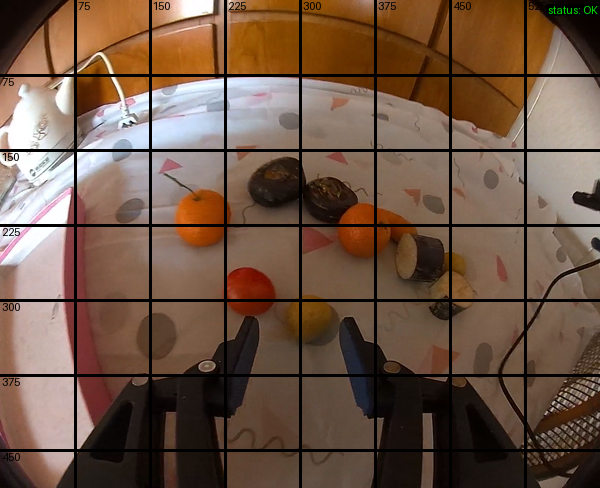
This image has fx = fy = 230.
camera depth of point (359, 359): 3.0 inches
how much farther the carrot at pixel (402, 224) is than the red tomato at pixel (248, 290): 2.0 inches
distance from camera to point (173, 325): 4.9 inches
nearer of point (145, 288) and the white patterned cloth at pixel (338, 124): point (145, 288)
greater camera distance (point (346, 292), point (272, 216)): point (272, 216)
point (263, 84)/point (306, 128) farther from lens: point (263, 84)
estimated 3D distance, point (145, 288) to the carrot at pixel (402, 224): 7.9 inches
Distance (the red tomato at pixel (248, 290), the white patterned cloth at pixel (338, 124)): 10.2 inches
